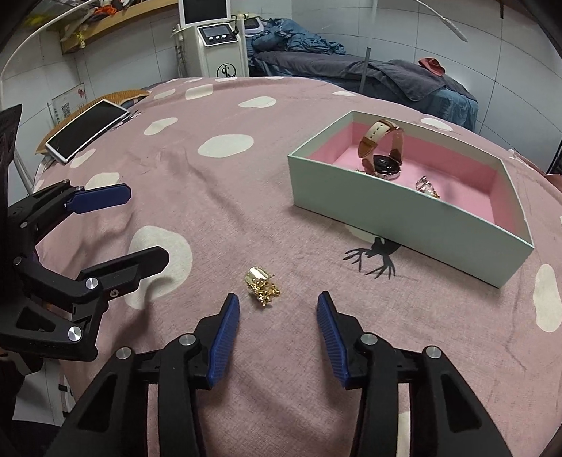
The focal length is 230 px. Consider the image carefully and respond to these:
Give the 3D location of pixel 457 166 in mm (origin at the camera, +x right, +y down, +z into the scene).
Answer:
(208, -76, 197)

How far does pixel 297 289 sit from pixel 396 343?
69 millimetres

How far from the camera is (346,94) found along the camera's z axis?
0.416 meters

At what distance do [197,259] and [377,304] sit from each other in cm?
12.3

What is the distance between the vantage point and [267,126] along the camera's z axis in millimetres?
300

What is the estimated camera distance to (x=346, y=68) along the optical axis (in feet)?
2.531

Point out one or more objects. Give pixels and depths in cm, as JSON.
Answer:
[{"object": "pale green box", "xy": [408, 209], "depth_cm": 12.9}, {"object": "gold earring", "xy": [261, 286], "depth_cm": 13.5}]

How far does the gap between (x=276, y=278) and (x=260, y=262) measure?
16 millimetres

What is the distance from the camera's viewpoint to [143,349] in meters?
0.100

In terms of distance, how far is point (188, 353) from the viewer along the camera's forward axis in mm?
68

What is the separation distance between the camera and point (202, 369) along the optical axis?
0.063m

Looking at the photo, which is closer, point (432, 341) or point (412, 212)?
point (432, 341)

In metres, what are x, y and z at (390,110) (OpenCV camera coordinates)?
(0.207, -0.225, 0.346)

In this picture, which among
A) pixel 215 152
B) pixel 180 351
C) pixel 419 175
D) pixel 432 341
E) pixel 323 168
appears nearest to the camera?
pixel 180 351

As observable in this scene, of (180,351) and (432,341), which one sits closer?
(180,351)

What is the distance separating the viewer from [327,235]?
0.545 ft

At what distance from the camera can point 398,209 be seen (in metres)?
0.134

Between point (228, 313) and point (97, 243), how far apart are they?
163 millimetres
